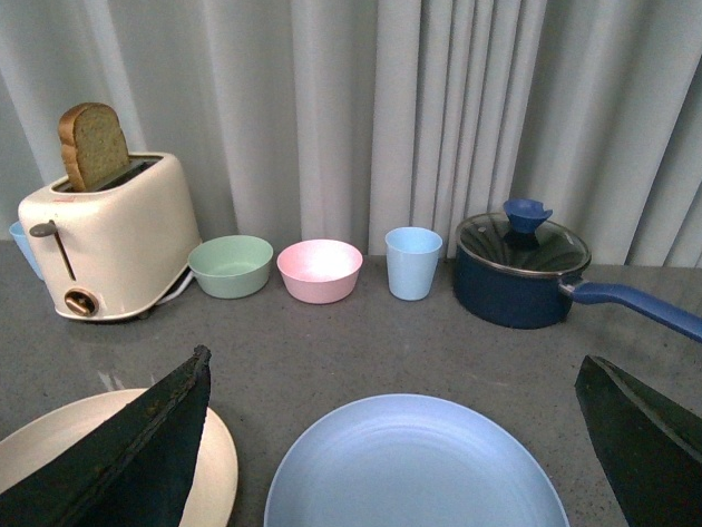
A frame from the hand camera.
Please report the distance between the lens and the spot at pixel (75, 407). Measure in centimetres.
40.6cm.

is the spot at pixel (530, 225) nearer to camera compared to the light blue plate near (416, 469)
No.

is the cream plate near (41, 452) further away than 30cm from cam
Yes.

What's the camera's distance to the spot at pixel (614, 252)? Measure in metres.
0.710m.

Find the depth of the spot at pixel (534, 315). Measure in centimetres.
54.9cm.

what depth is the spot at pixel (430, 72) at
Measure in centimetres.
57.4cm.

